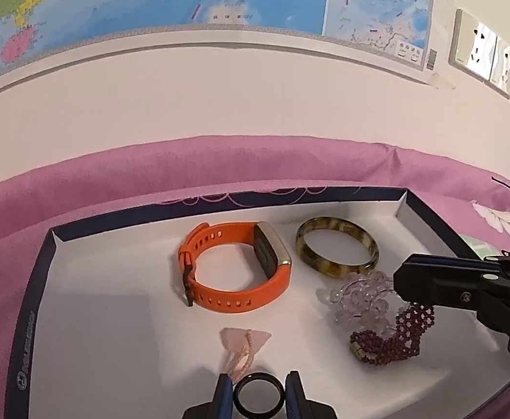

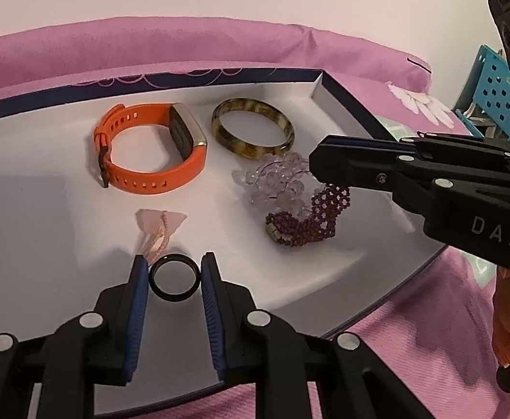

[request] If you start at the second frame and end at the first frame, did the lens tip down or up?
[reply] up
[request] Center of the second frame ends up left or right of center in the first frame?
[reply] right
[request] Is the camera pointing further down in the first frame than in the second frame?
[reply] no
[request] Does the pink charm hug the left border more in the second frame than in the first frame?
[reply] yes
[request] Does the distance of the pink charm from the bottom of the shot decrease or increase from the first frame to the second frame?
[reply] increase
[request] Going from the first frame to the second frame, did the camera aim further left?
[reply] no
